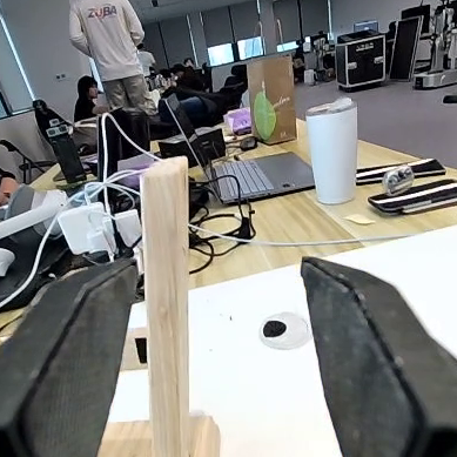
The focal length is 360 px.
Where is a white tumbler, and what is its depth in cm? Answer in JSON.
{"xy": [331, 149], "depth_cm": 62.2}
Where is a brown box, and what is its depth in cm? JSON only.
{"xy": [273, 95], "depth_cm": 120.1}
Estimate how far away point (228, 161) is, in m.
1.147
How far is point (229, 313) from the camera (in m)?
0.432
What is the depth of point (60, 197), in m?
0.713
